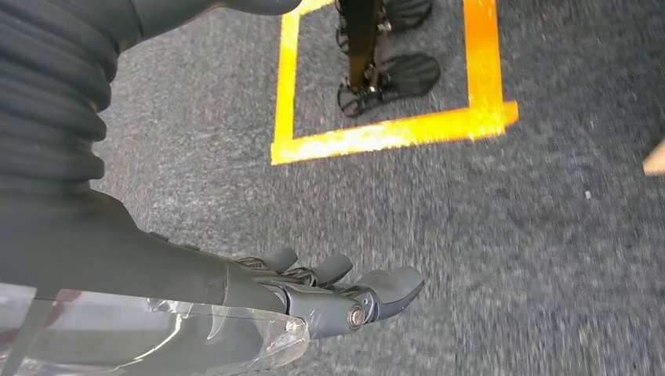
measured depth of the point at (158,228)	44.7 inches
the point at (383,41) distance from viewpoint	31.7 inches
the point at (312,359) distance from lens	28.9 inches
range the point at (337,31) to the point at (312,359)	32.0 inches
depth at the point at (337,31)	35.3 inches
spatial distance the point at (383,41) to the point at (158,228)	36.2 inches
